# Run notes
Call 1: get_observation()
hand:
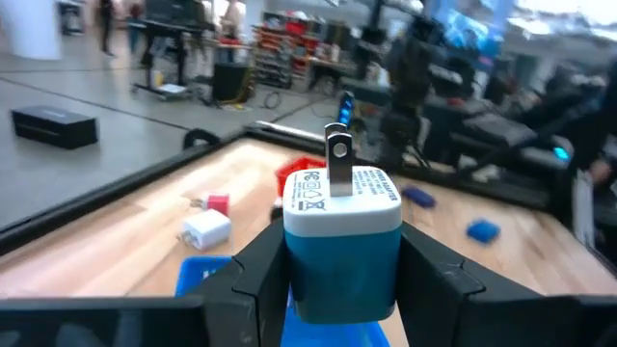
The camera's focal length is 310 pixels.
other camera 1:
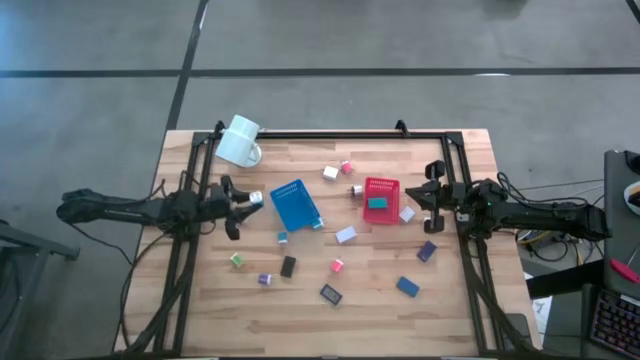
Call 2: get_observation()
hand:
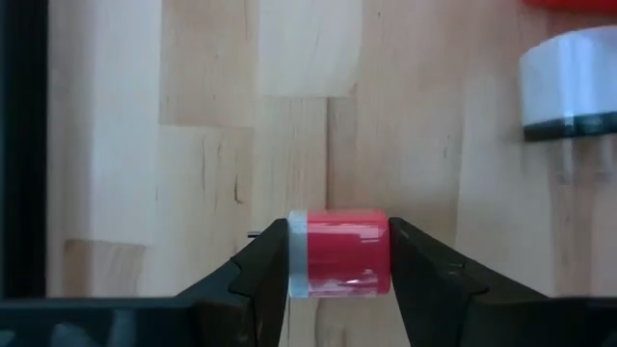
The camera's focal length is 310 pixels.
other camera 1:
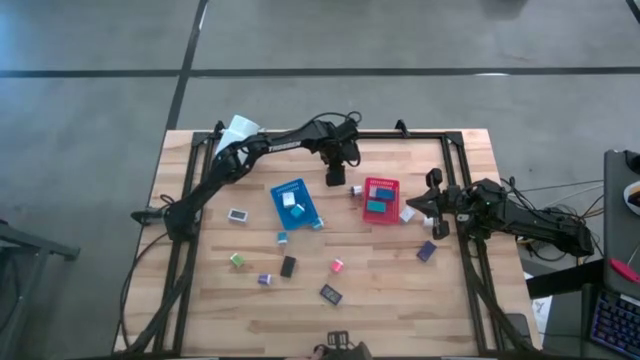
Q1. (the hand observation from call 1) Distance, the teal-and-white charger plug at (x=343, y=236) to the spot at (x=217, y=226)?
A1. 0.32 m

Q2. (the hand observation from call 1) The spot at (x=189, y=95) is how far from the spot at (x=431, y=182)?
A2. 4.21 m

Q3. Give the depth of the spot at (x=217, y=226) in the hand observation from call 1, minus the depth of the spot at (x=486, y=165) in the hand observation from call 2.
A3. 0.25 m

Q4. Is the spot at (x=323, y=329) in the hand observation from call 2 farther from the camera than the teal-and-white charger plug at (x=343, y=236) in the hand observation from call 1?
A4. yes

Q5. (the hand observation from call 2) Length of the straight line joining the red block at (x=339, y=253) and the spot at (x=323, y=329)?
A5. 0.06 m

